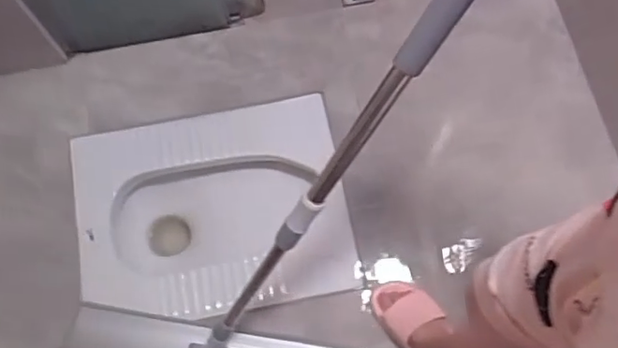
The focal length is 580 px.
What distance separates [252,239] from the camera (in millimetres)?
1444

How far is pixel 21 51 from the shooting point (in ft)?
4.265

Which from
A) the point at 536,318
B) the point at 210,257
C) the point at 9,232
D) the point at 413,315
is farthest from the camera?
the point at 210,257

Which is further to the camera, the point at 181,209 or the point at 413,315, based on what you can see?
the point at 181,209

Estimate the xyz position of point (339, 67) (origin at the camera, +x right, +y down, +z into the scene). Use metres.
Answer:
(0.072, -0.250, 1.369)

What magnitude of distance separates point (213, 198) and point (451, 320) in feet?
2.069

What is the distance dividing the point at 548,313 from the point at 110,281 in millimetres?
889

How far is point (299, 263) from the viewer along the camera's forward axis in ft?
3.885

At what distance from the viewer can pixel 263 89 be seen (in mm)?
1340

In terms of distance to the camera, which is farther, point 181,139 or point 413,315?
point 181,139

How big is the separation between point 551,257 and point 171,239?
0.988 metres

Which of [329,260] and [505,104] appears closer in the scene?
[329,260]

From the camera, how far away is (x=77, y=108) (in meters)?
1.338

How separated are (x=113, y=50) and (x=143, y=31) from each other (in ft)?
0.280

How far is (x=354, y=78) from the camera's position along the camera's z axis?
136.2 cm

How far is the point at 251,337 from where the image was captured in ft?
3.713

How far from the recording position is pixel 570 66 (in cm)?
137.2

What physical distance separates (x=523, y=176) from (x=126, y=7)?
3.168 feet

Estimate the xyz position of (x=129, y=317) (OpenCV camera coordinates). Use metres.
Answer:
(-0.357, 0.286, 1.157)

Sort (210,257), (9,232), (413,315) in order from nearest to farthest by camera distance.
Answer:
(413,315) → (9,232) → (210,257)

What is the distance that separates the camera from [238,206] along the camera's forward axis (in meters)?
1.433

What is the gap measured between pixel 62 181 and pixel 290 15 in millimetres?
687

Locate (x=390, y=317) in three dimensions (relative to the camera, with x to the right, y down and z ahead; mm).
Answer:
(158, 278, 1122)
